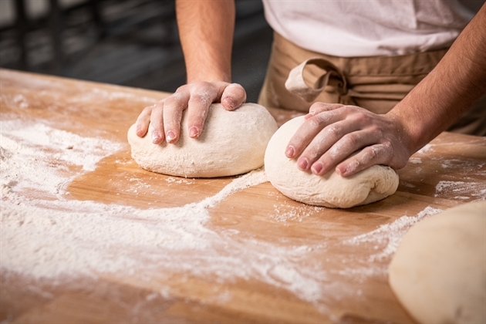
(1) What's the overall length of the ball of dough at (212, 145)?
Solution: ~20.5 cm
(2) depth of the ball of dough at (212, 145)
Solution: ~113.6 cm
